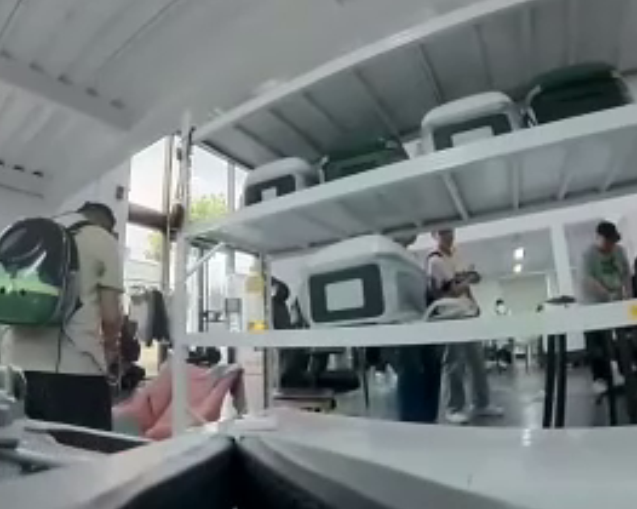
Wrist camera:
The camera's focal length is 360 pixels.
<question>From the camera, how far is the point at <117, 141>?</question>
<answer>~10.4 feet</answer>
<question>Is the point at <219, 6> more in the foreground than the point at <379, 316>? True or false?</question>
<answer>False</answer>
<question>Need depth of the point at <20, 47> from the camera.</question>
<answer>~6.3 feet</answer>
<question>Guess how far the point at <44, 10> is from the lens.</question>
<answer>~5.6 feet</answer>
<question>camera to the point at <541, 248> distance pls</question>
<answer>~24.3 feet</answer>
